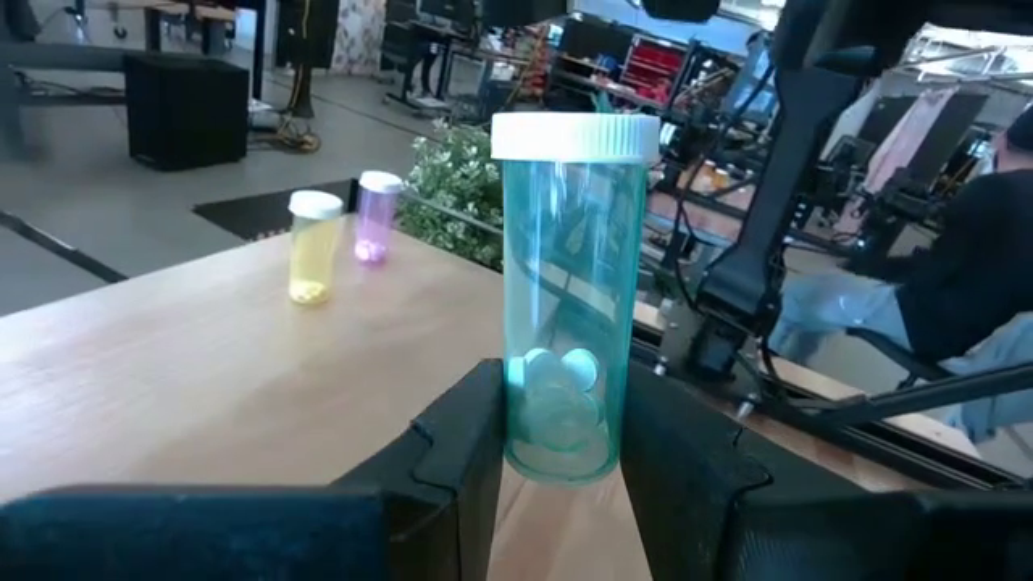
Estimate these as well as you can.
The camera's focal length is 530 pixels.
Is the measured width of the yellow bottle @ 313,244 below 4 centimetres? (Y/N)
Y
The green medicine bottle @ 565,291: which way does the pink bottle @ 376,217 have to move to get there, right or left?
right
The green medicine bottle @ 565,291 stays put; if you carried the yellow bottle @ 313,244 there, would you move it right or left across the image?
right
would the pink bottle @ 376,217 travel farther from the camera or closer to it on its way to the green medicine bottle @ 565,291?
closer
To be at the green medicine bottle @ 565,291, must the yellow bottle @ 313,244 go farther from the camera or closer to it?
closer
